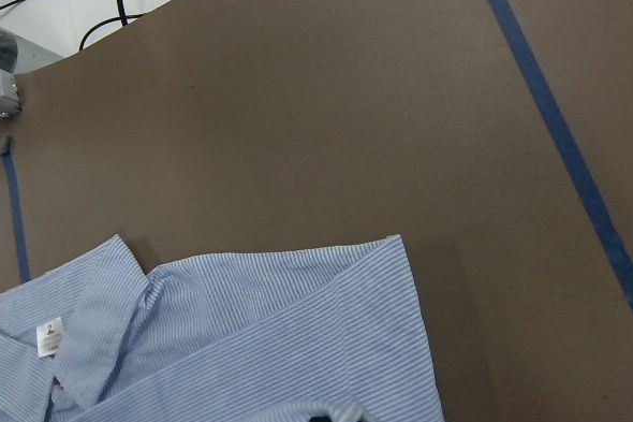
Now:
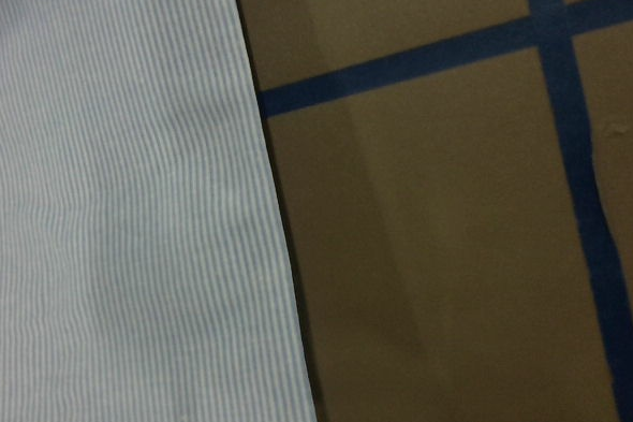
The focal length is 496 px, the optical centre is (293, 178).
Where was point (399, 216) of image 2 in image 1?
out of view
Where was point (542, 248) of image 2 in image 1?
out of view
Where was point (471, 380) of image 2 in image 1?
out of view
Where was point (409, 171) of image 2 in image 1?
out of view
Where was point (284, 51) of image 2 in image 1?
out of view
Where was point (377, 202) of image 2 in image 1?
out of view
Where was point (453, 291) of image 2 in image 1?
out of view
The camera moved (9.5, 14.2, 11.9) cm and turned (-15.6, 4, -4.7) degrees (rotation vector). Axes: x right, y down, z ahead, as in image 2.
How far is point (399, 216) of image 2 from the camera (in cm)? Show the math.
Same point in image 1: out of view, so can't triangulate
Estimated depth ≈ 17.1 cm
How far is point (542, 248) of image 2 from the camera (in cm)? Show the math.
Same point in image 1: out of view, so can't triangulate
Estimated depth ≈ 15.9 cm
